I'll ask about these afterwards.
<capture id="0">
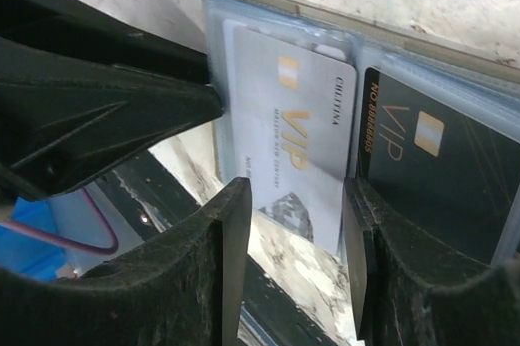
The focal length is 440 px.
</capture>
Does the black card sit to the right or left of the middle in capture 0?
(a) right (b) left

a

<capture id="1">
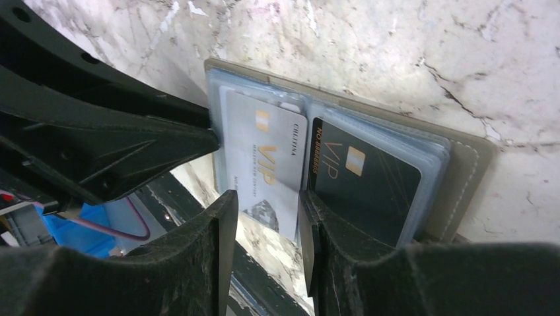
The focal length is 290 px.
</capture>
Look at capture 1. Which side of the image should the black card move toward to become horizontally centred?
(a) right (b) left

b

